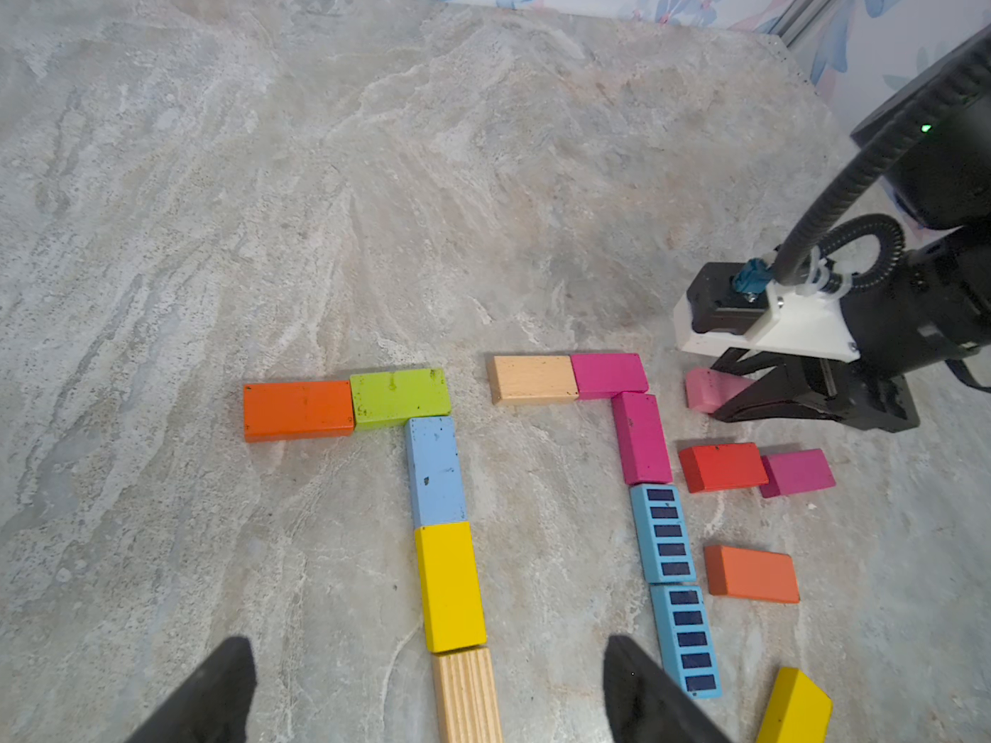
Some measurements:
Q: Can you estimate how wide the green block @ (400, 395) actually is (centimetres)?
A: 3.1 centimetres
Q: What's the actual width across the orange block @ (287, 409) (centimetres)?
A: 3.0 centimetres
Q: The striped blue block @ (679, 611) is how far from the camera (centimetres)?
A: 29.4 centimetres
Q: How far does the camera sit from the green block @ (400, 395) (centimetres)?
A: 29.4 centimetres
